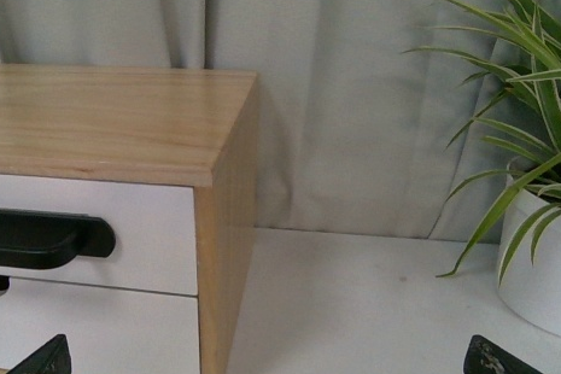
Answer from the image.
Would the plant at x=556, y=262 remain out ahead of the end effector after it moves 500mm forward? Return a boolean.
false
Gripper needs to go left or right to reach the plant at x=556, y=262?
right
